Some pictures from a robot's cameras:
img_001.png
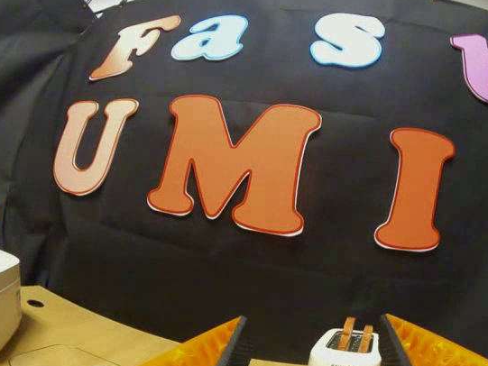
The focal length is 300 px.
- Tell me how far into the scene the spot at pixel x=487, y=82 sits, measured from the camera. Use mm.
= 563
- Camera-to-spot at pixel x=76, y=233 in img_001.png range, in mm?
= 716
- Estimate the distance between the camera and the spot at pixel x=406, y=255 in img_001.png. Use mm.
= 551
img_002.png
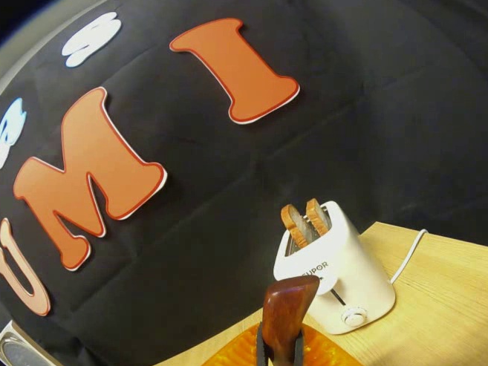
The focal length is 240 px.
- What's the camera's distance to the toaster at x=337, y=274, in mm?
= 248
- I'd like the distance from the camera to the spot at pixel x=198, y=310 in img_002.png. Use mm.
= 415
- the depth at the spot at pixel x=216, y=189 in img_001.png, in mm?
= 659
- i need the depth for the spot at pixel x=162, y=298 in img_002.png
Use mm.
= 407
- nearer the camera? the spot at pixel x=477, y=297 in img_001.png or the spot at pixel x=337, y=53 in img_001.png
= spot at pixel x=477, y=297 in img_001.png
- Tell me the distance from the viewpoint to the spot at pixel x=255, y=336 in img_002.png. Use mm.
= 103
